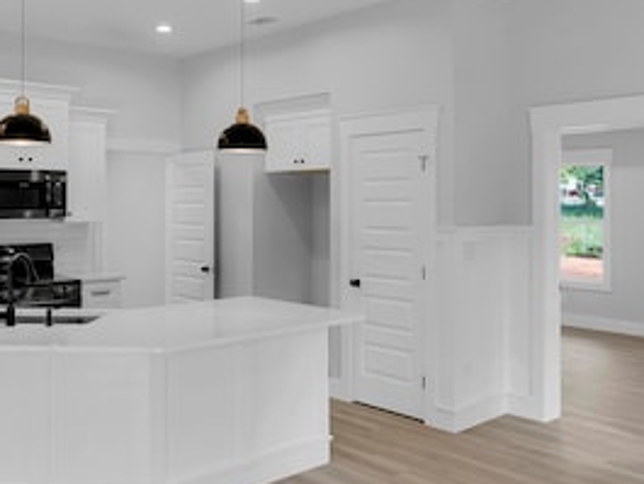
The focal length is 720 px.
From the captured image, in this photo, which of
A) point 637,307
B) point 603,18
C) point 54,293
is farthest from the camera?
point 637,307

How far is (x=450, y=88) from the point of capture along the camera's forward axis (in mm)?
4747

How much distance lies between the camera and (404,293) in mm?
5127

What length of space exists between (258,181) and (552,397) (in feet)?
9.41

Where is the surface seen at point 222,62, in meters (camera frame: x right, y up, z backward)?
(-0.91, 1.64, -6.44)

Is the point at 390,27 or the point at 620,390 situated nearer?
the point at 390,27

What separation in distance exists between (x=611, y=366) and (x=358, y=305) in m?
2.93

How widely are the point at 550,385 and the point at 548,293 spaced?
650mm

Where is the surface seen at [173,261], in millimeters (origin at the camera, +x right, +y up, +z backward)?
(-1398, -167, -6780)

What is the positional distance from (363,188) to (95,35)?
2.71m

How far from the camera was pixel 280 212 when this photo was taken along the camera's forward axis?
6.37 meters

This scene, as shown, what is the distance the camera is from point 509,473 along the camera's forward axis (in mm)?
4213

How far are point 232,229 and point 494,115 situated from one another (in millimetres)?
2518

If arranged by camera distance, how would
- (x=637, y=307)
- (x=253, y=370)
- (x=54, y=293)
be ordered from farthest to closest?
(x=637, y=307), (x=54, y=293), (x=253, y=370)

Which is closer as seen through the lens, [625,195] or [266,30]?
[266,30]

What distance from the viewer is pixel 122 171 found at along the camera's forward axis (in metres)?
6.64

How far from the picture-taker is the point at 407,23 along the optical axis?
4980mm

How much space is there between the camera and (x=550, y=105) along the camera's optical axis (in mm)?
4930

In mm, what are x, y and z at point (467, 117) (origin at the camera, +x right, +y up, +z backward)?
(976, 845, -4857)

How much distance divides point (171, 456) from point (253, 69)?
3611 mm

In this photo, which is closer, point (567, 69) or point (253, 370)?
point (253, 370)

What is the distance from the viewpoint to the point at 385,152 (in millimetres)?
5171

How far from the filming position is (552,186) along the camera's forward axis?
16.7 feet
